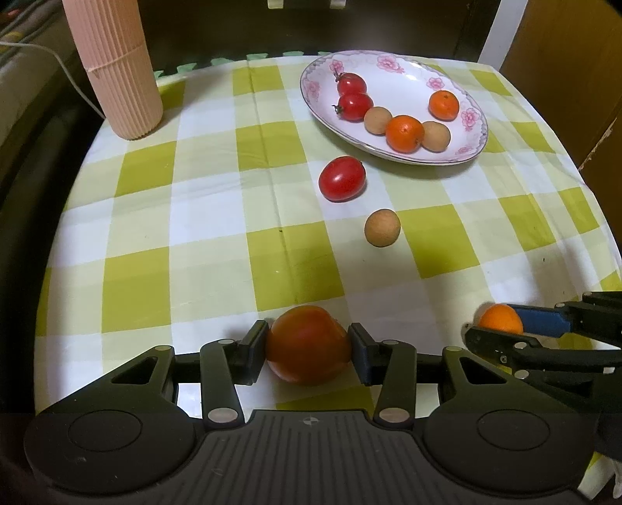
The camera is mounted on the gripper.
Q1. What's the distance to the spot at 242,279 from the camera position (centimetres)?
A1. 18.1

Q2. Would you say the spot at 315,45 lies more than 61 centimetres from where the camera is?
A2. no

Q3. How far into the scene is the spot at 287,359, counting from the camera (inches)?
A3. 4.9

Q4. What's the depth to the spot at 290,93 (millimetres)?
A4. 264

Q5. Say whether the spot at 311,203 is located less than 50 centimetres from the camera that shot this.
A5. yes

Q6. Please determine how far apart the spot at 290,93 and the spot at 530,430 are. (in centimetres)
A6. 31.5

